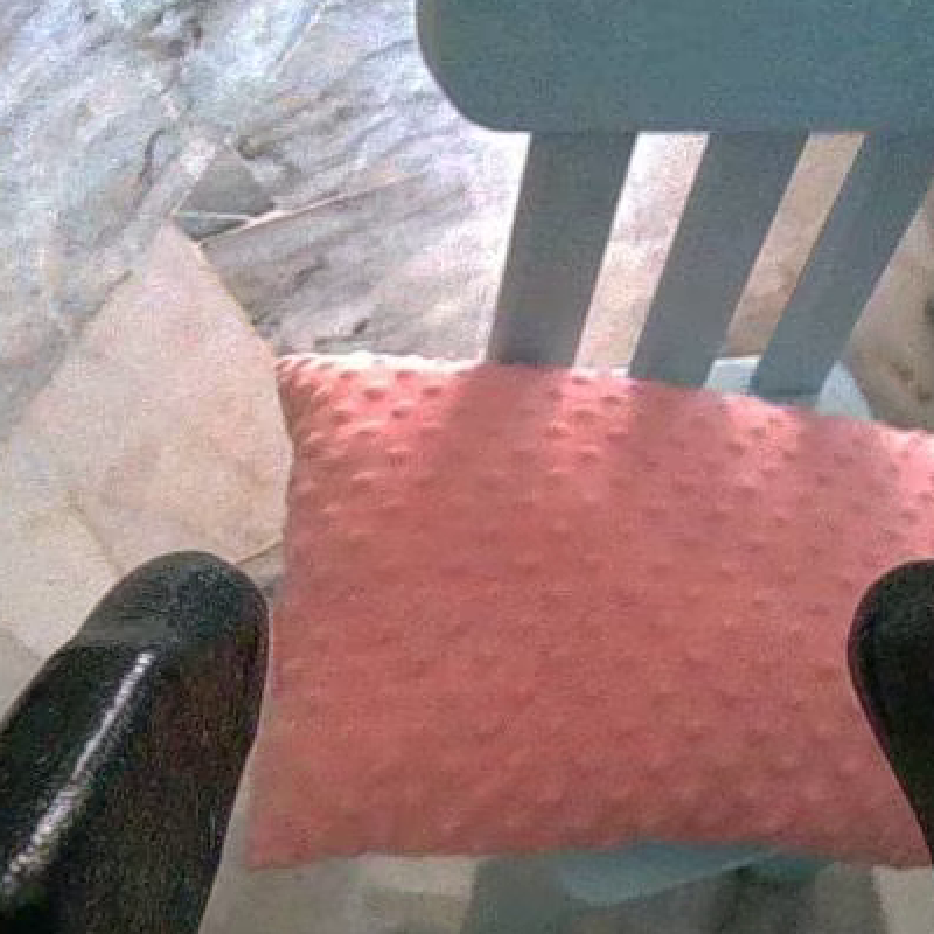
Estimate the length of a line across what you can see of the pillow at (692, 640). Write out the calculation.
Physical size ≈ 21.4 cm
Edges: (681, 840), (706, 392)
Size in pixels = √((706 - 681)² + (840 - 392)²) = 449 px
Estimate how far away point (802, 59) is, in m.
0.400
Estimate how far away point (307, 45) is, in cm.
103.6
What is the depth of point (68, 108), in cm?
91.9
